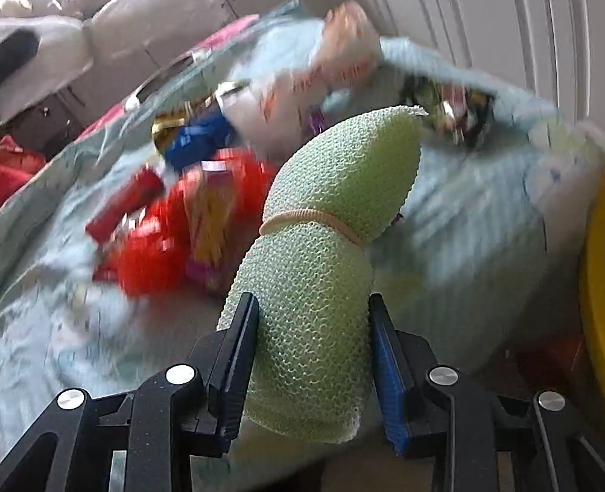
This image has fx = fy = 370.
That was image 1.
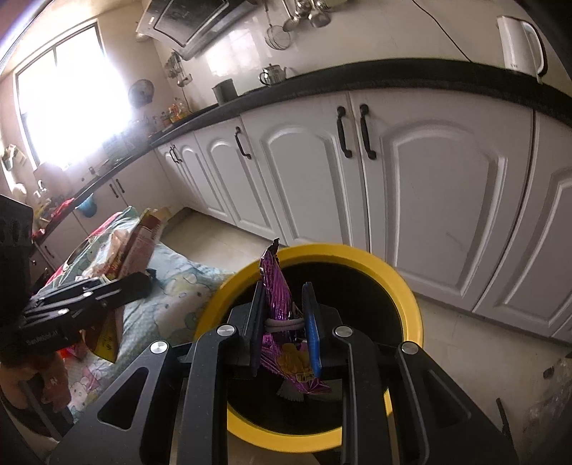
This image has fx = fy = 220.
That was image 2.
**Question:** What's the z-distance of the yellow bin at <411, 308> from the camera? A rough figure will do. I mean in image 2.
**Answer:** 0.20 metres

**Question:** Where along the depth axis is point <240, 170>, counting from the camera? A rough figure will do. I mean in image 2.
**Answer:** 0.84 metres

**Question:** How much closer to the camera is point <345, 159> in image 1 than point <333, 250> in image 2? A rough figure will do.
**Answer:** 0.17 metres

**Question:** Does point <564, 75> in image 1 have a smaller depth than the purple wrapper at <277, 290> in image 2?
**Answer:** no

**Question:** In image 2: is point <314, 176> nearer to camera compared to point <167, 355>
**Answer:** no

